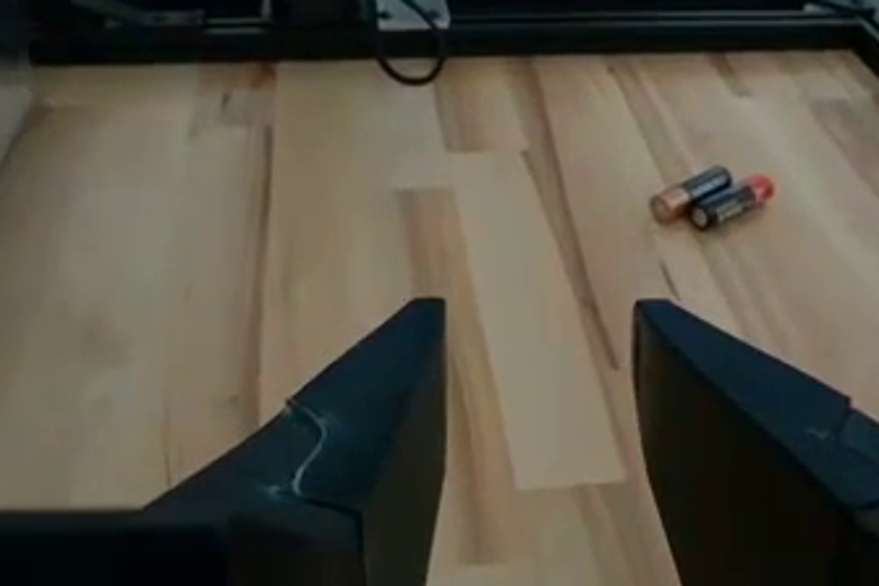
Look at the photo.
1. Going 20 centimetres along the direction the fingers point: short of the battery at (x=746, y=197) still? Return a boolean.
true
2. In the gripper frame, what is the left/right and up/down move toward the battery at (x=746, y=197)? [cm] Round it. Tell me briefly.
Go 14 centimetres to the right and 10 centimetres down.
